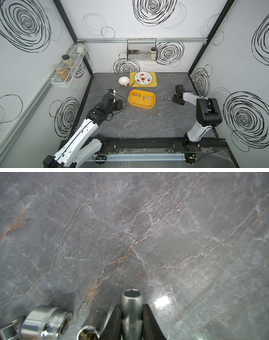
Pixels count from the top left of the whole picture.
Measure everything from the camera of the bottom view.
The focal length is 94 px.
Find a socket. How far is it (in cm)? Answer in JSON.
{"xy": [132, 303], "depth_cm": 7.8}
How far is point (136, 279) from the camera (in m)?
0.10
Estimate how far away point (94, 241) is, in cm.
9.9
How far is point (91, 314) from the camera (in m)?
0.09
